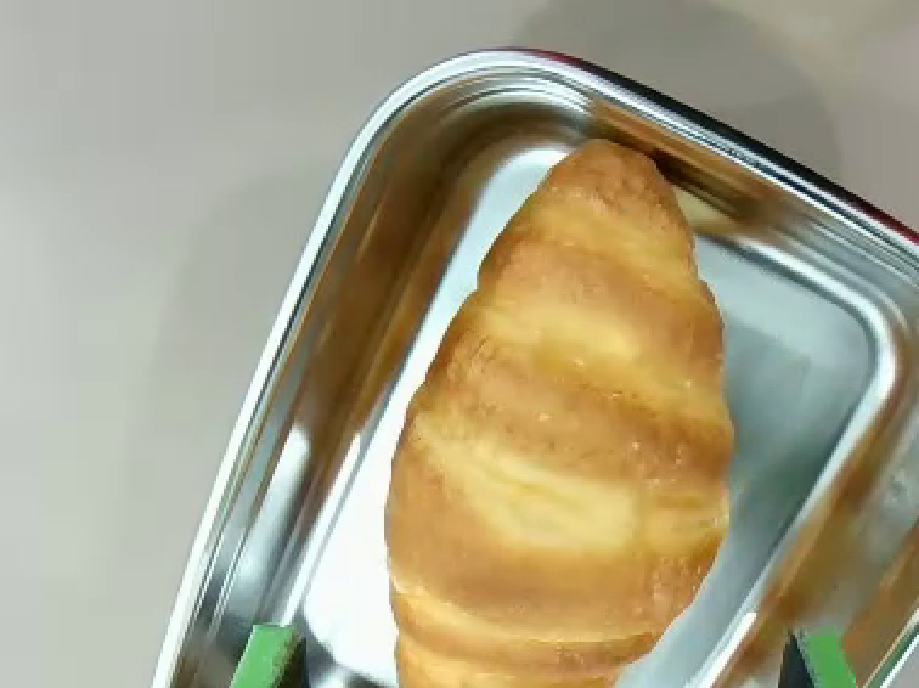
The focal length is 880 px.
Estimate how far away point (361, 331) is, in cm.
17.9
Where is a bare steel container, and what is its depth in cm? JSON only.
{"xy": [876, 368], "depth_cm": 18.7}
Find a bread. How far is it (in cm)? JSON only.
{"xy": [557, 492], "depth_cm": 15.4}
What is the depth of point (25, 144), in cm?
19.6
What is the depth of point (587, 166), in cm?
16.0
